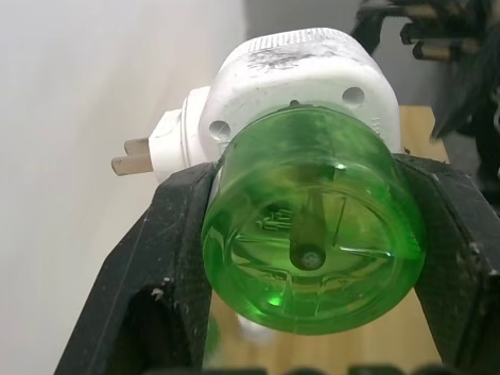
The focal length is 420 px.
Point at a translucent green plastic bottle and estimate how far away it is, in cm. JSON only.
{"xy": [312, 232], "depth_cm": 7.7}
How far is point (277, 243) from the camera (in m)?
0.079
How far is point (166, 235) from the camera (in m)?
0.068
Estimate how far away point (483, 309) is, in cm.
6.3
